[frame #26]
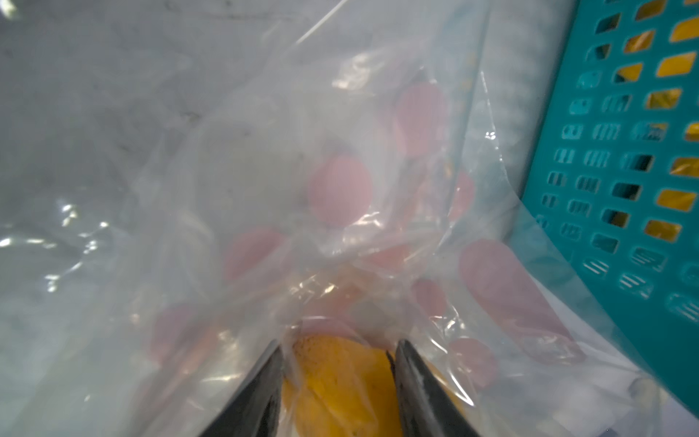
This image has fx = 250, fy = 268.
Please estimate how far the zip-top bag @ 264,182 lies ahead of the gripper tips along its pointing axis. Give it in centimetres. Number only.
2.2
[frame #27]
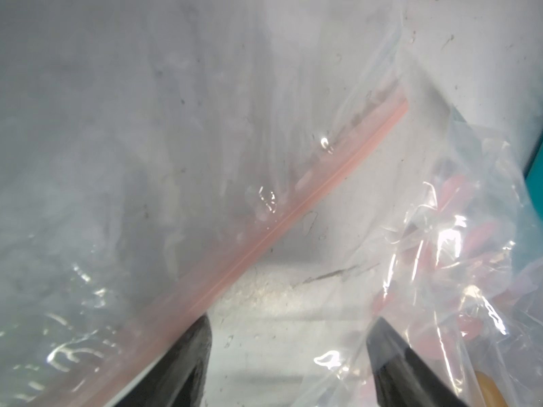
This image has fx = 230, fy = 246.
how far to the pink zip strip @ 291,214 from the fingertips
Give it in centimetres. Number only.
4.5
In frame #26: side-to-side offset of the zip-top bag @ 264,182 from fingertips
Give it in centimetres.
left by 2.9
